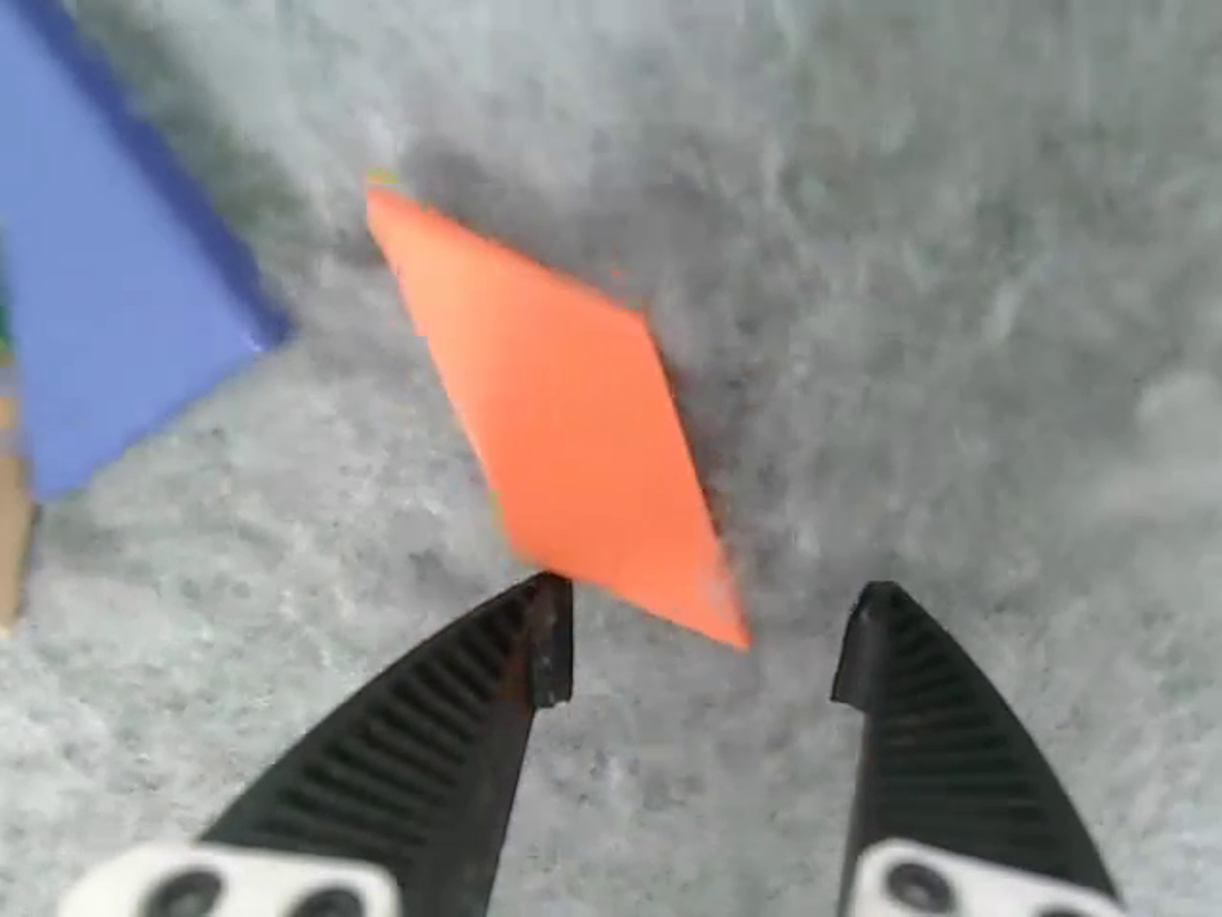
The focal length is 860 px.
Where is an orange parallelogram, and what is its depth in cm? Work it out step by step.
Pixel: (556, 430)
Opposite edges: (472, 450), (662, 365)
Size in the image = sqrt((662 - 472)^2 + (450 - 365)^2) = 208 px
Real size: about 2.9 cm
Depth = focal length * real size / size in the image = 860 * 2.9 / 208 = 12.0 cm
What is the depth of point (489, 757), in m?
0.094
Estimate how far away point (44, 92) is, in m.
0.096
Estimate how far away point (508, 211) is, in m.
0.108
